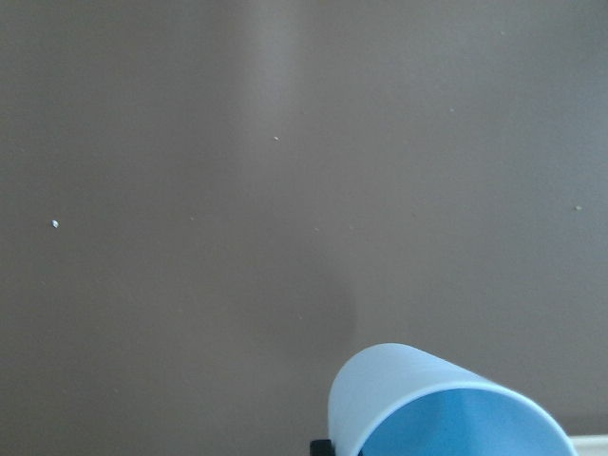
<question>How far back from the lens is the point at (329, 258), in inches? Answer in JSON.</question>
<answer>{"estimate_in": 10.6}</answer>
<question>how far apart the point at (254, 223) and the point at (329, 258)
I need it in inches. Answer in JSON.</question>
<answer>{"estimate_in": 2.0}</answer>
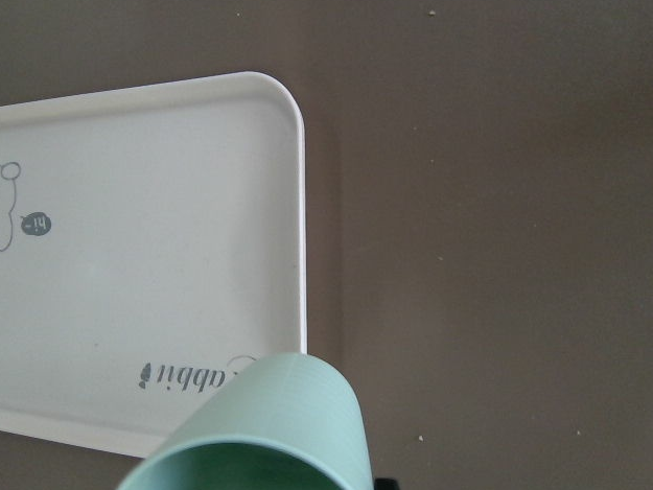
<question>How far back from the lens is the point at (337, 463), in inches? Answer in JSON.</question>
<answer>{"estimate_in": 4.7}</answer>
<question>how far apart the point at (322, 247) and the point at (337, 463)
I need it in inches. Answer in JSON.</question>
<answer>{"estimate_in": 6.0}</answer>
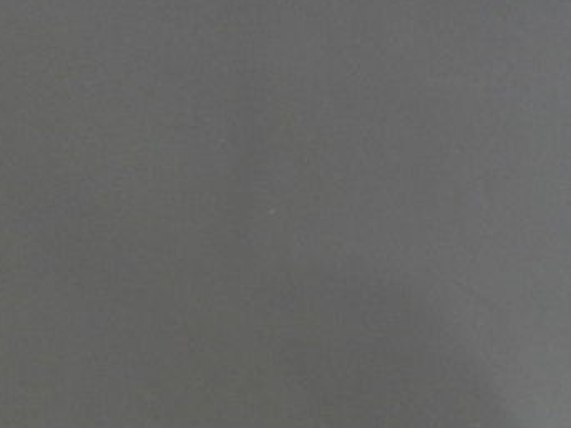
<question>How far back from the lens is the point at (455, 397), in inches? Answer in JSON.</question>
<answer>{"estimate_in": 8.4}</answer>
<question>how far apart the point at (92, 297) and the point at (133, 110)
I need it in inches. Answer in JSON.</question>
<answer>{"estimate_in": 2.1}</answer>
